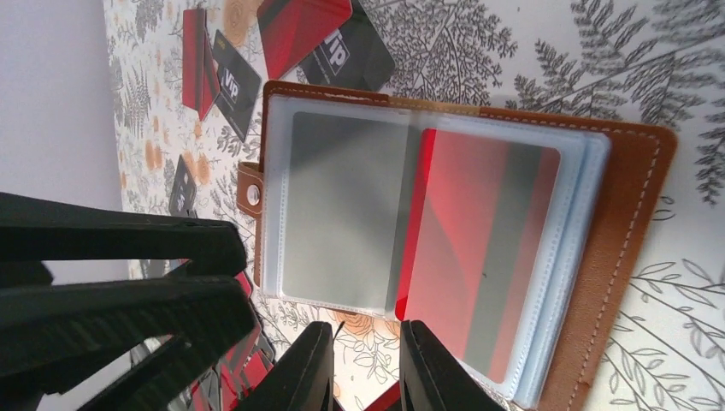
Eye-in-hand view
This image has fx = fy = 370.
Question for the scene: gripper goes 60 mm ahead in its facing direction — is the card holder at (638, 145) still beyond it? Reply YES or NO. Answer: NO.
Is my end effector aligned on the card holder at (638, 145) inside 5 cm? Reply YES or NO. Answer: NO.
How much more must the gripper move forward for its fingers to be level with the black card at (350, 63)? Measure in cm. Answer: Roughly 12.7 cm.
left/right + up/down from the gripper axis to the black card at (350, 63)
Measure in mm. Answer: 12 mm to the left, 58 mm up.
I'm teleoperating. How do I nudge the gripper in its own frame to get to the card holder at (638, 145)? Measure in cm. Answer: 7.3 cm to the right, 4.4 cm up, 2.9 cm forward.
